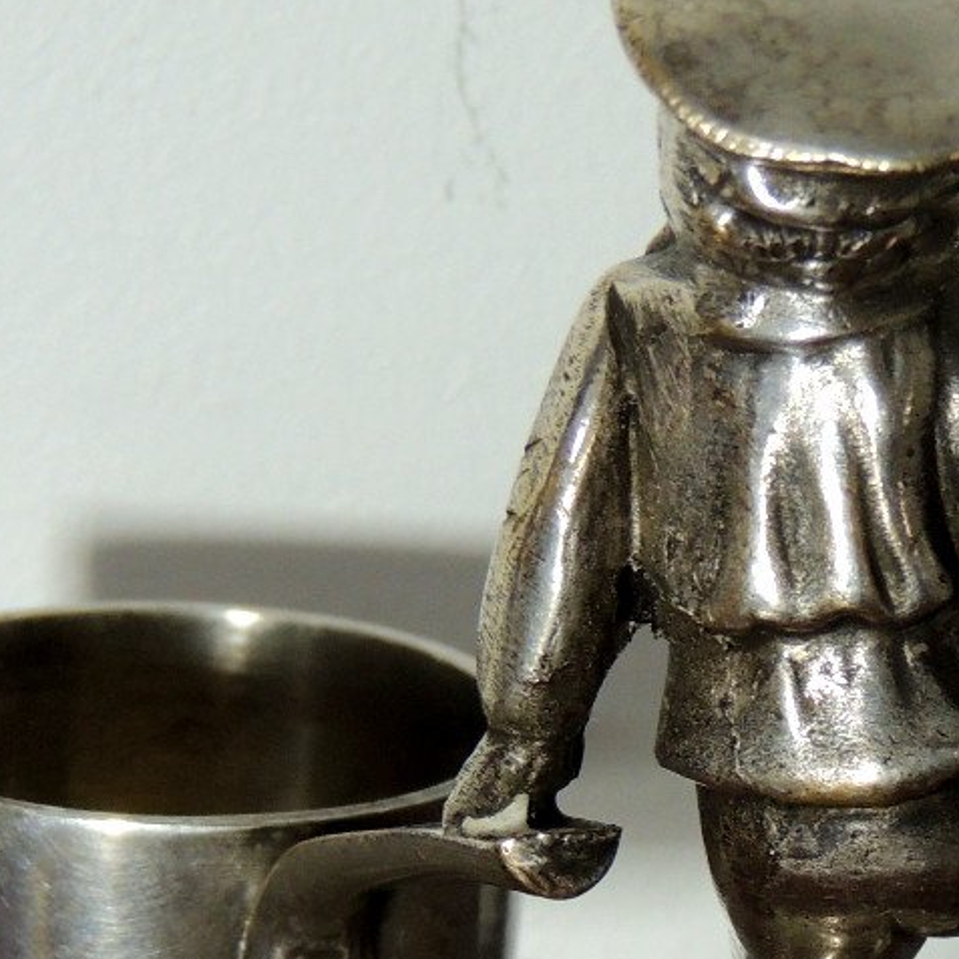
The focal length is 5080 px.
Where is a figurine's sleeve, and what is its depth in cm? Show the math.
Pixel: (559, 547)
Edge pixels: (531, 736), (604, 282)
Size in the image = √((604 − 531)² + (736 − 282)²) = 460 px
True size ≈ 2.6 cm
Distance = focal length × true size ÷ size in the image = 5080 × 2.6 ÷ 460 = 28.7 cm
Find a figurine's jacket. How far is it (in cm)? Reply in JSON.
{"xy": [821, 531], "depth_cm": 28.1}
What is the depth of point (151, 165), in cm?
35.6
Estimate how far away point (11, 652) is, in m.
0.33
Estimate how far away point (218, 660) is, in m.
0.34
